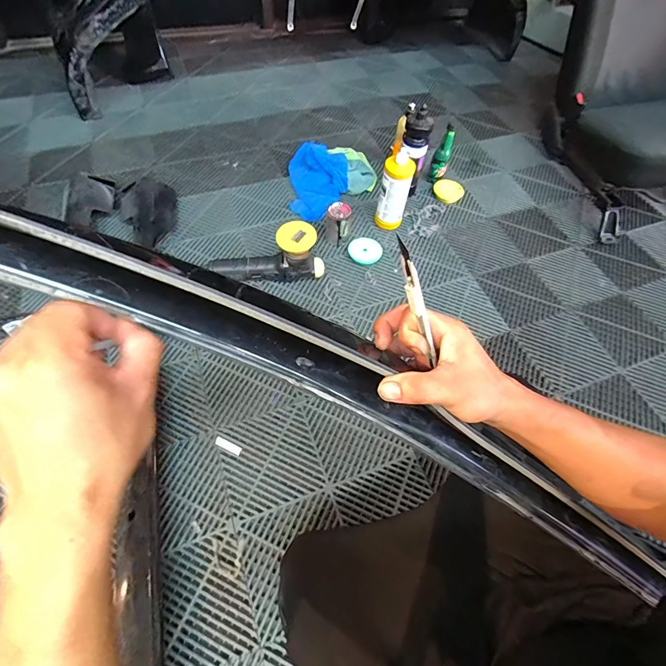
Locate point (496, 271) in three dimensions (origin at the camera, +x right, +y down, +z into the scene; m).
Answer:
(0.478, -0.179, 1.063)

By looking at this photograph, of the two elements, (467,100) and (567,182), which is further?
(467,100)

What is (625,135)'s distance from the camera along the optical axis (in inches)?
37.98

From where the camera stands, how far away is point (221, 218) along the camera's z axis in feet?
3.705

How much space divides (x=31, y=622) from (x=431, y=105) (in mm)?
1838

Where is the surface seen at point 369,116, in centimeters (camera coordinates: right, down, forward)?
(14.1, -82.4, 140.2)

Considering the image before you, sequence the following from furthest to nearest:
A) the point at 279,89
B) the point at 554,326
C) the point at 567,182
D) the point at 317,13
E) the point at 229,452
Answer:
the point at 317,13
the point at 279,89
the point at 567,182
the point at 554,326
the point at 229,452

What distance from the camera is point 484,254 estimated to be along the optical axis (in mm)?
1093

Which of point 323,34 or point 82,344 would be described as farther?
point 323,34

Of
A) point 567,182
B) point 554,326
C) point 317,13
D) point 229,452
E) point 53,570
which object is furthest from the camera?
point 317,13

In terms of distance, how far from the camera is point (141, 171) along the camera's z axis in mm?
1224

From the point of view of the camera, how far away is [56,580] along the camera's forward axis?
0.179 metres

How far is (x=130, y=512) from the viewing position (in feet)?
2.164

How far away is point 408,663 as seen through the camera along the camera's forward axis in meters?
0.398

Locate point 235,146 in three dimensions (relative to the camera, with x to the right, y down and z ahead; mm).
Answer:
(-350, -671, 1331)

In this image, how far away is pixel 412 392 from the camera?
0.278m

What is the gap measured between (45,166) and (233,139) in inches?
24.69

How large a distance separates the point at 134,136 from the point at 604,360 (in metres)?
1.645

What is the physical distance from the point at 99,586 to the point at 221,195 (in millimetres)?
1180

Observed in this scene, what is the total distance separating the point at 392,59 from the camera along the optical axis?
1.565m

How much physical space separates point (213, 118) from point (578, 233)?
1348 mm

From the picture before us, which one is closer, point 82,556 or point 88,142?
point 82,556

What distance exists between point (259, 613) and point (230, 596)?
5.8cm
